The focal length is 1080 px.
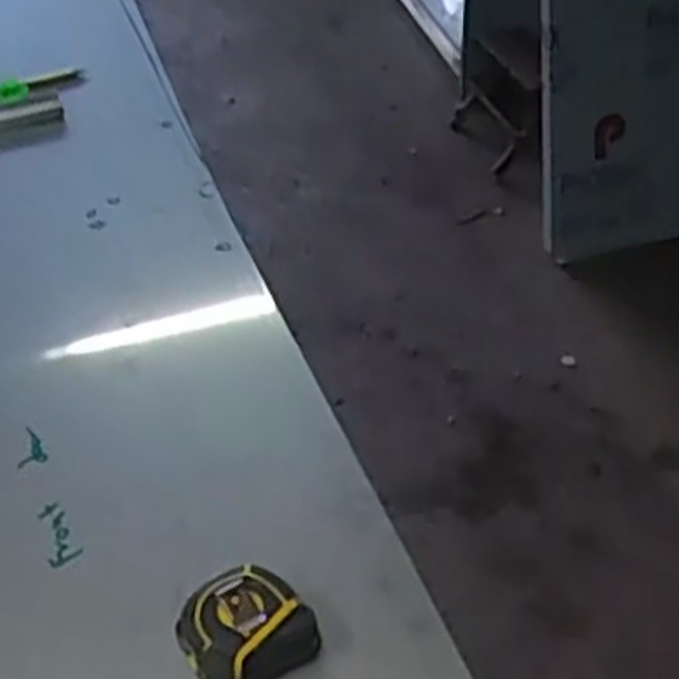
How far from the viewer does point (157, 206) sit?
1000 millimetres

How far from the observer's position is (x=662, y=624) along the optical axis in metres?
1.56

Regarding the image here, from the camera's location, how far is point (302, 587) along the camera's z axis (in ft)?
2.19

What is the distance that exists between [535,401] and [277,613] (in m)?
1.34

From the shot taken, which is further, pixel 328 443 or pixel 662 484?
pixel 662 484

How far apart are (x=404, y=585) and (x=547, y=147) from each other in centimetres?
160.1

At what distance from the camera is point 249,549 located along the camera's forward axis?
27.31 inches

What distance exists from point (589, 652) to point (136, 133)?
954 millimetres

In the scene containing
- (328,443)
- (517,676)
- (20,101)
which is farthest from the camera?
(517,676)

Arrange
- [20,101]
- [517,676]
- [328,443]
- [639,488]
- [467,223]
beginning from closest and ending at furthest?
[328,443], [20,101], [517,676], [639,488], [467,223]

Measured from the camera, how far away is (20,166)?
1058 millimetres

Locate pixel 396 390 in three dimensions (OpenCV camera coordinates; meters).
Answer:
(0.097, 0.089, 1.881)

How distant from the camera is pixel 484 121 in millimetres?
2487

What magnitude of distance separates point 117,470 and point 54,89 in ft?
1.84

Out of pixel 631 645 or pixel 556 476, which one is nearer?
pixel 631 645

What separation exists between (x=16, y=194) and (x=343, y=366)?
955mm

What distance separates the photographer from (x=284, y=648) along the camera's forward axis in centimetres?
63.9

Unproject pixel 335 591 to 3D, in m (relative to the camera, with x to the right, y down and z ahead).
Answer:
(-0.003, 0.157, 0.678)

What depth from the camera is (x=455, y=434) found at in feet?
5.98

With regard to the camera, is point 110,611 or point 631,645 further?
point 631,645

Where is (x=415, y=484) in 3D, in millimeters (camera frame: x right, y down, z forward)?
(120, 230, 1727)

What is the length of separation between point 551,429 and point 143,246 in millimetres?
1072

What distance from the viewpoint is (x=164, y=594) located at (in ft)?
2.21
